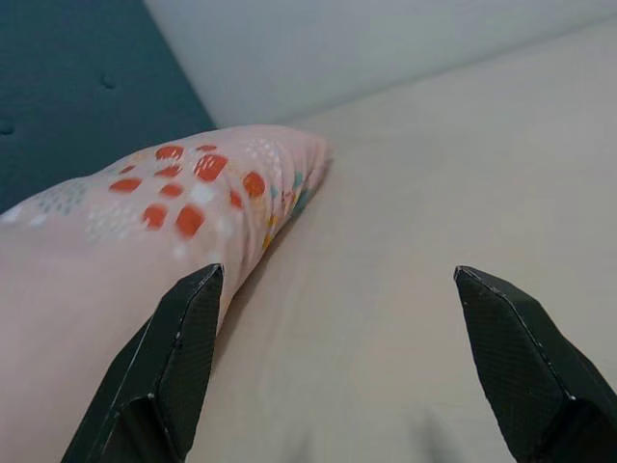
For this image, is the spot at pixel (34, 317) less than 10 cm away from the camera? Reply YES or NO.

NO

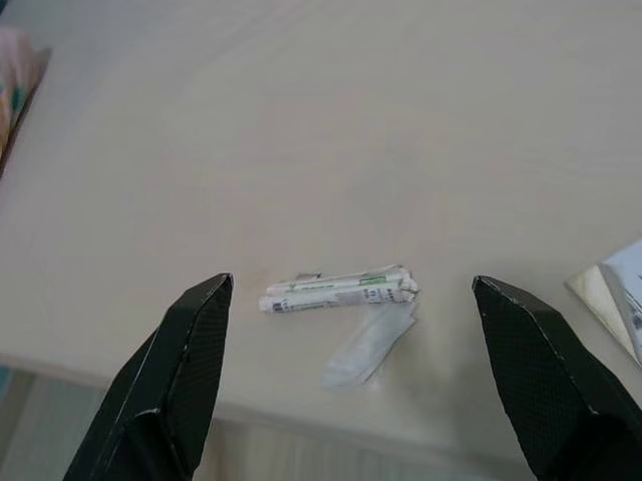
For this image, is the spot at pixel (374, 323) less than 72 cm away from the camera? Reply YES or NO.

YES

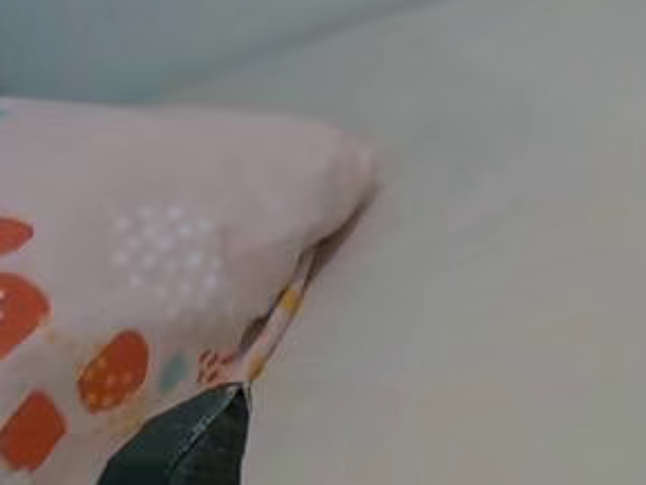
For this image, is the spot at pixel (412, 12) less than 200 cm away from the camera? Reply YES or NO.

YES

